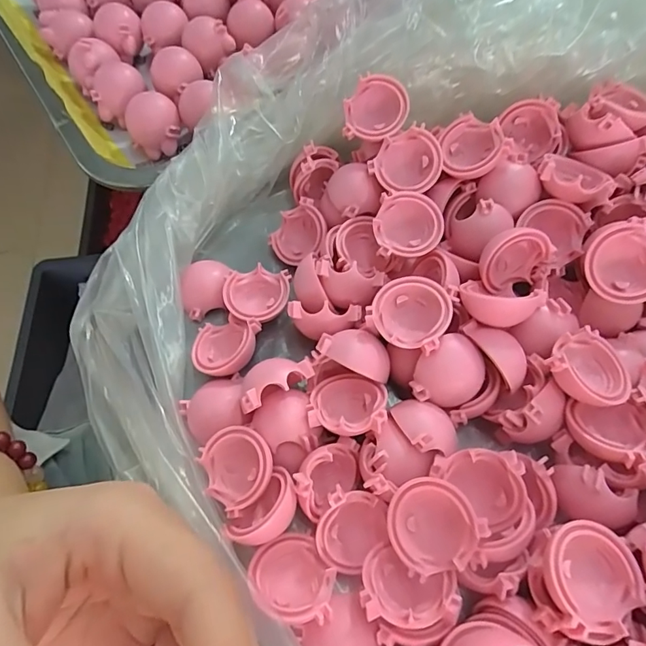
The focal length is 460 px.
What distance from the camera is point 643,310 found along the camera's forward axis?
7.54 inches

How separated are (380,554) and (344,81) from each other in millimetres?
203

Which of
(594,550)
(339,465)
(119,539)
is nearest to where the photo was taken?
(119,539)

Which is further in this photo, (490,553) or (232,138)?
(232,138)

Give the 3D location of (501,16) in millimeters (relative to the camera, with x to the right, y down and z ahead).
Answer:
(77, -133, 200)

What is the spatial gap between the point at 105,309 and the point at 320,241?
4.03 inches

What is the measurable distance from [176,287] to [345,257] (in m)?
0.07

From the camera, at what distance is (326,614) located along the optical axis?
15.1cm

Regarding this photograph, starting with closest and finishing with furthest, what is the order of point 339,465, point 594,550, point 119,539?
point 119,539 < point 594,550 < point 339,465

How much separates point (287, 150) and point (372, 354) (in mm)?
113

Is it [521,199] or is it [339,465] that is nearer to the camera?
[339,465]

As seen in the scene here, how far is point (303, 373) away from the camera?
0.599 ft

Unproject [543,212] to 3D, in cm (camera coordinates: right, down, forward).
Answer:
(9.6, -4.8, 20.1)

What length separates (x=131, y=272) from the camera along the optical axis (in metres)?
0.21

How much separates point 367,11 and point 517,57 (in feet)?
0.23

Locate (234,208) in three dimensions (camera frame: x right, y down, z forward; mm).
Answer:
(-46, -60, 239)

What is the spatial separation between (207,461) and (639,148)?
225mm

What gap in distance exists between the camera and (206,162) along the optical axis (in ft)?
0.71

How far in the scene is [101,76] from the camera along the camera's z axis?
0.866 ft

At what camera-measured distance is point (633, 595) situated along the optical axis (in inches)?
5.41

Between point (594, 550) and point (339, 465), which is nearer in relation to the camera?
point (594, 550)

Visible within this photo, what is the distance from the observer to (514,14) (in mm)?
200

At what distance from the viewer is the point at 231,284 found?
0.21 m
